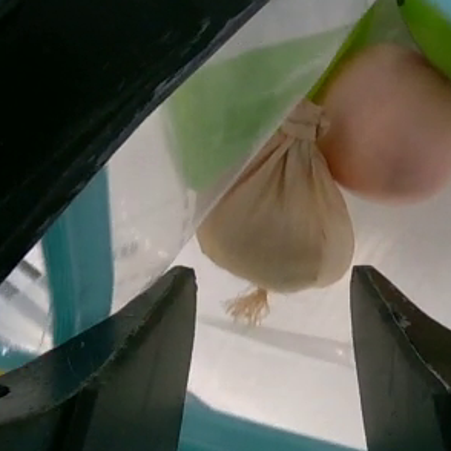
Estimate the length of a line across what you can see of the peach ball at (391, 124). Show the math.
Physical span ≈ 5.2 cm
Edges: (389, 201), (395, 45)
Span in pixels = √((395 - 389)² + (201 - 45)²) = 156 px
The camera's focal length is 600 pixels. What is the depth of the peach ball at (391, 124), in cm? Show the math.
Distance from the camera = focal length × physical span / span in pixels = 600 × 5.2 / 156 = 20.0 cm
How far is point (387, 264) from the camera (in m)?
0.224
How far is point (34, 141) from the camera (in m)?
0.080
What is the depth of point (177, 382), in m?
0.120
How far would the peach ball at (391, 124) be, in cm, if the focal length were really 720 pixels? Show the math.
Distance from the camera = focal length × physical span / span in pixels = 720 × 5.2 / 156 = 24.0 cm
